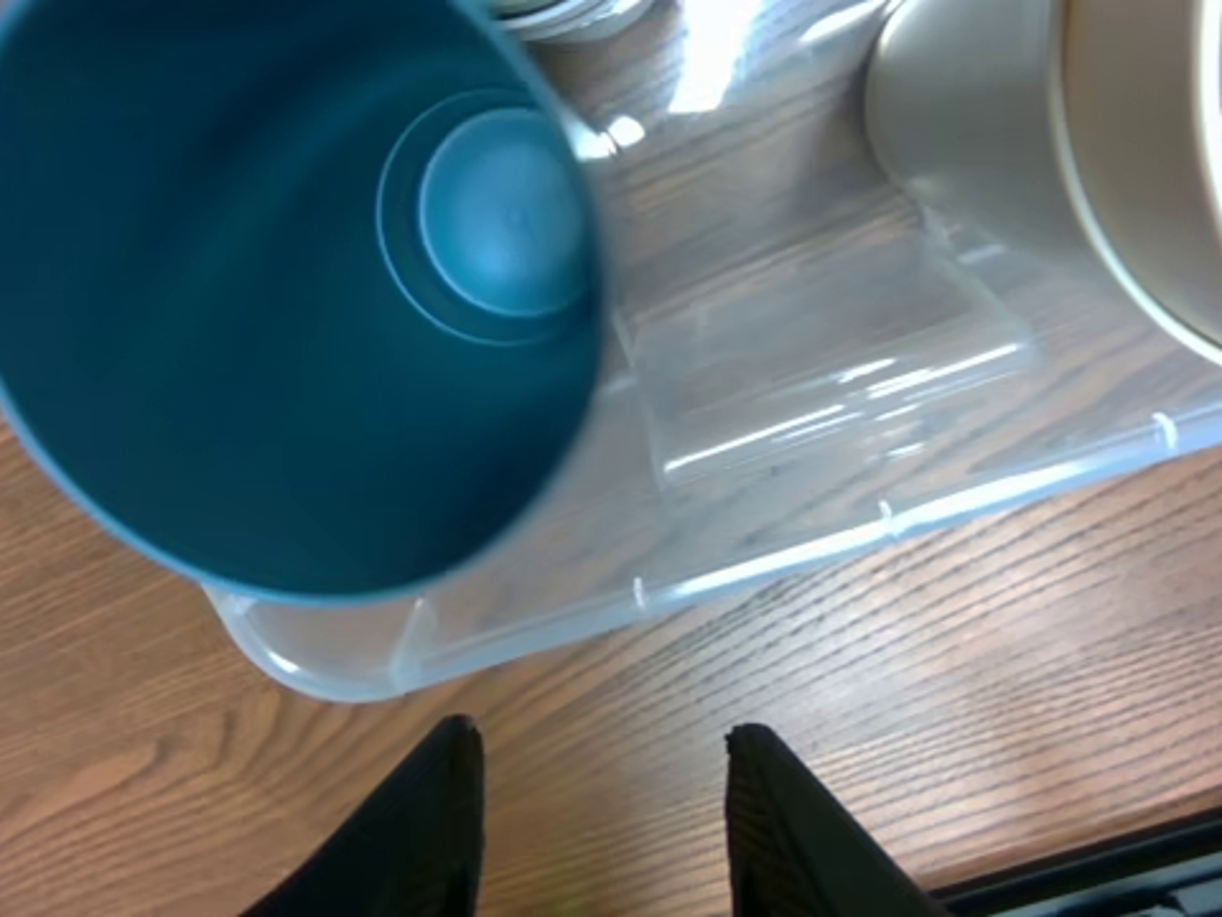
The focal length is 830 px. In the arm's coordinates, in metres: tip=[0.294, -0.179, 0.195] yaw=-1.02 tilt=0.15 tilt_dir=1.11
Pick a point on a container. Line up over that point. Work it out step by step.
Container: pixel (877, 380)
Where the gripper would land: (655, 368)
Gap right in the picture ≈ 0.076 m
Gap up in the picture ≈ -0.002 m
Picture right, in the arm's axes = (cos(yaw), sin(yaw)) = (cos(-1.02), sin(-1.02)) = (0.523, -0.852)
Picture up, in the arm's axes = (-sin(yaw), cos(yaw)) = (0.852, 0.523)
Move = gap right · picture right + gap up · picture up = 0.076 · (0.523, -0.852) + (-0.002) · (0.852, 0.523) = (0.038, -0.066) m
Target = tip + move = (0.294, -0.179) + (0.038, -0.066) = (0.332, -0.245) m
Distance to move = √(0.038² + (-0.066)²) = 0.076 m
Lined up already (within 0.02 m)? 0.076 ≥ 0.02, so no
